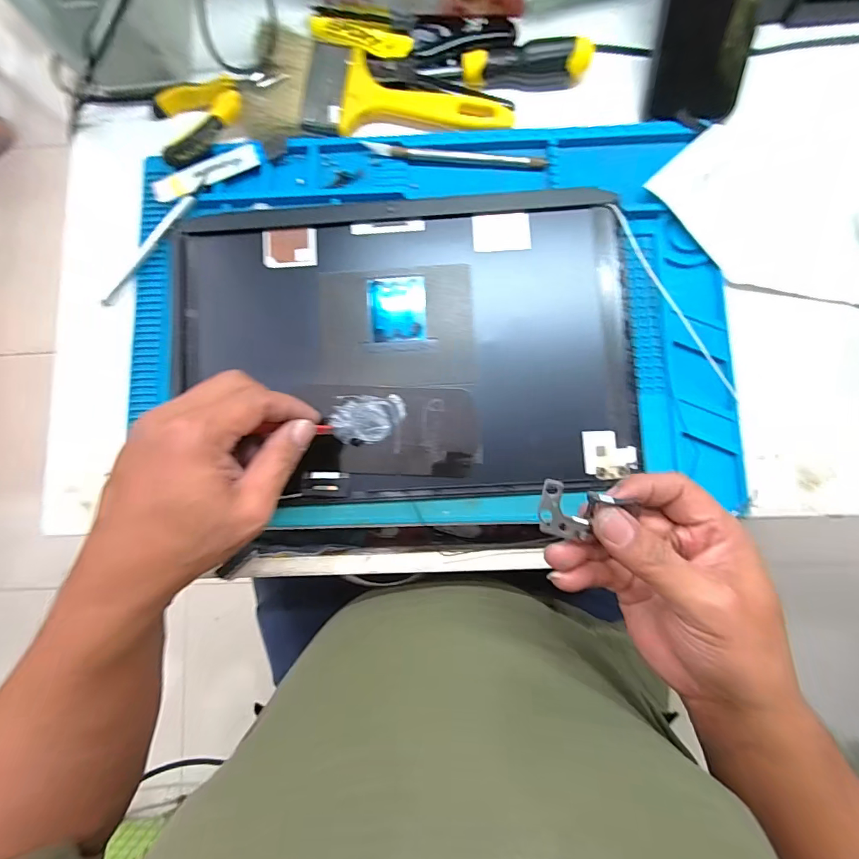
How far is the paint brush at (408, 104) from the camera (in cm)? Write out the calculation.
Edge pixels: (313, 52), (513, 124)
Actual size across the view: about 17.8 cm
Size in the image = sqrt((513 - 313)^2 + (124 - 52)^2) = 213 px
Focal length: about 430 px
Distance from the camera = focal length * actual size / size in the image = 430 * 17.8 / 213 = 35.9 cm
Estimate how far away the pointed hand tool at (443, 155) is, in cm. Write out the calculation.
Edge pixels: (366, 150), (548, 166)
Actual size across the view: about 15.5 cm
Size in the image = sqrt((548 - 366)^2 + (166 - 150)^2) = 183 px
Distance from the camera = focal length * actual size / size in the image = 430 * 15.5 / 183 = 36.4 cm
